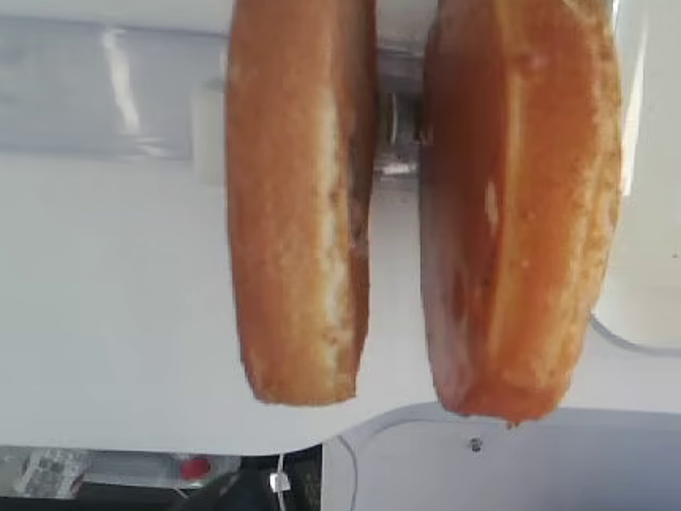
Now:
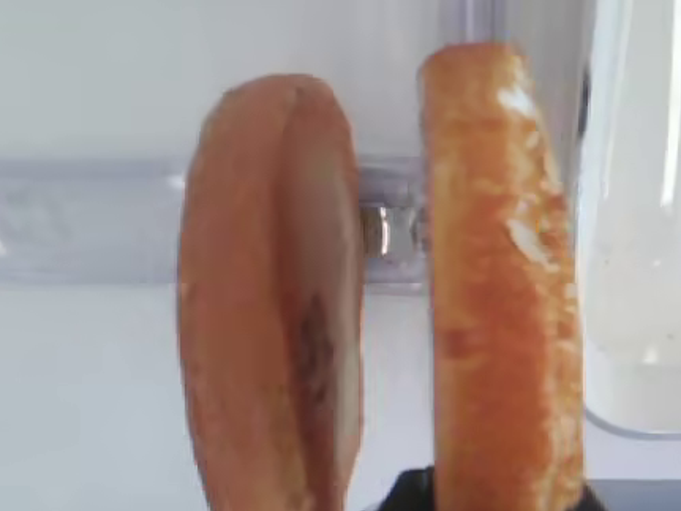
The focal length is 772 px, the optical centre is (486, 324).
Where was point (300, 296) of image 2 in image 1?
[349, 113]
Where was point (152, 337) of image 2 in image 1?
[136, 226]
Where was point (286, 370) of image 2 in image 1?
[338, 179]
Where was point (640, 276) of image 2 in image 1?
[643, 187]
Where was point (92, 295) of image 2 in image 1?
[74, 174]
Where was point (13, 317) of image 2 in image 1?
out of view
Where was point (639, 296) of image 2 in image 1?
[640, 209]
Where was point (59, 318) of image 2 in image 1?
[36, 199]
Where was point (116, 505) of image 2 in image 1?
[81, 413]
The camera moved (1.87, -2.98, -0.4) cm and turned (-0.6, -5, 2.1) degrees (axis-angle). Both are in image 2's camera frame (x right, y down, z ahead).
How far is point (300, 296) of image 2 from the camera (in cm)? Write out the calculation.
Same point in image 1: (349, 113)
Lens distortion: small
Without the rotation = (349, 113) rotated by (0.6, 5, -2.1) degrees = (410, 111)
Shift in y = 111 − 296 = -185 px
Pixels from centre = 111 − 324 = -213 px
Depth = (focal length × move down − pixels from centre × move ahead) ÷ shift = (772 × (-2.98) − (-213) × (-0.4)) ÷ (-185) = (-2300.56 − 85.2) ÷ (-185) = -2385.76 ÷ (-185) = 12.9 cm
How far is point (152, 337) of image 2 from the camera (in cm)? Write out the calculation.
Same point in image 1: (136, 226)
Lens distortion: small
Without the rotation = (136, 226) rotated by (0.6, 5, -2.1) degrees = (211, 233)
Shift in y = 233 − 337 = -104 px
Pixels from centre = 233 − 324 = -91 px
Depth = (focal length × move down − pixels from centre × move ahead) ÷ shift = (772 × (-2.98) − (-91) × (-0.4)) ÷ (-104) = (-2300.56 − 36.4) ÷ (-104) = -2336.96 ÷ (-104) = 22.5 cm
